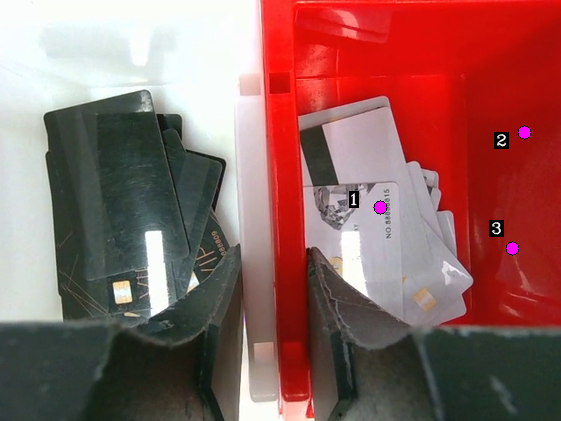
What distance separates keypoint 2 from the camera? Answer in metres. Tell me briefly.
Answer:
Around 0.164 m.
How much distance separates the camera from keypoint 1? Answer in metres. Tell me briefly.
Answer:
Maybe 0.195 m.
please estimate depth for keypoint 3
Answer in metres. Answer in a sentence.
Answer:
The camera is 0.175 m from keypoint 3.
